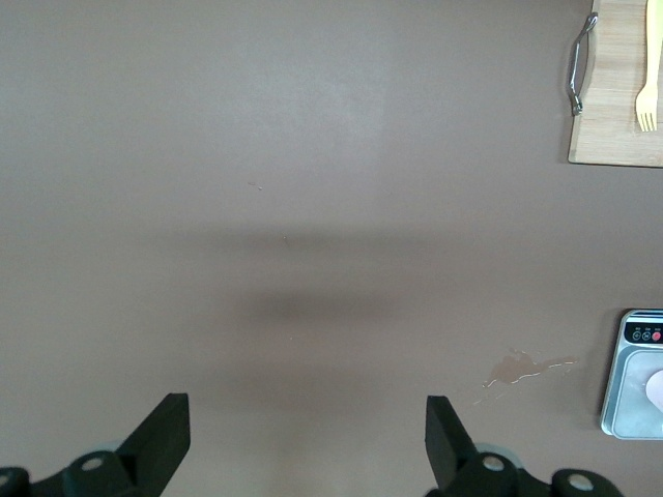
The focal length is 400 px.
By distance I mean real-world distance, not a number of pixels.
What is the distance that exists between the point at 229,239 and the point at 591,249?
1.635ft

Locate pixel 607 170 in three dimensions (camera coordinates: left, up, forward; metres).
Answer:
(-0.364, 0.110, 0.531)

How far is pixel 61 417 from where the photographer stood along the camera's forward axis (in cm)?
58.9

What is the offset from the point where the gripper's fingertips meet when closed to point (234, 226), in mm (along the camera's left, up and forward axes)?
(122, 98, 367)

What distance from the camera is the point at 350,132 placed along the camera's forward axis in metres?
0.509

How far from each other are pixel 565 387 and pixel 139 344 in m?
0.634

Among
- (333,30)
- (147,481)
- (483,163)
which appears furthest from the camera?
(483,163)

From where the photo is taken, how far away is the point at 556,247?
0.554 metres

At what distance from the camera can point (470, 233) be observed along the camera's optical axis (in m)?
0.545

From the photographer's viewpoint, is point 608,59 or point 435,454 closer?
point 435,454

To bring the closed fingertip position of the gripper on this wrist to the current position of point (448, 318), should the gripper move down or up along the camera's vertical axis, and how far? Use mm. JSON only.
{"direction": "down", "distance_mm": 31}

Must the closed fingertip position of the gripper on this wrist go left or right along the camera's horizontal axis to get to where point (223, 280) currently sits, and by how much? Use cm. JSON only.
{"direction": "left", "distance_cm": 14.2}

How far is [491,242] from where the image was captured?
549 millimetres

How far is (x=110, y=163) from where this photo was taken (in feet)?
1.664

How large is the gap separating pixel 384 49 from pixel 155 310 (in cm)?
45.6

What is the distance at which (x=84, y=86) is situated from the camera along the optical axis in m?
0.485

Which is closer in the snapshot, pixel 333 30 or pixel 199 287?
pixel 333 30

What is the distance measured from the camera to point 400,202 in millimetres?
532

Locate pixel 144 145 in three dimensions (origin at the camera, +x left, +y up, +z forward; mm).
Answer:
(240, 136, 504)

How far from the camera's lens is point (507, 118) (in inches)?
20.12

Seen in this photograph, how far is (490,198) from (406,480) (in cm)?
45.8

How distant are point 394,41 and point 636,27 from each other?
295 mm

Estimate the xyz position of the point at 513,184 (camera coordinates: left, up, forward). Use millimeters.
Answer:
(-237, 91, 531)

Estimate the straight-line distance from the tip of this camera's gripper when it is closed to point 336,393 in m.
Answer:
0.455

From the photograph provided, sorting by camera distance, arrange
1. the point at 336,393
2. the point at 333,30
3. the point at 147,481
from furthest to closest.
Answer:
the point at 336,393
the point at 333,30
the point at 147,481

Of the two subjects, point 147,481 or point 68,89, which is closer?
point 147,481

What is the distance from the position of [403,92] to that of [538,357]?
0.427 meters
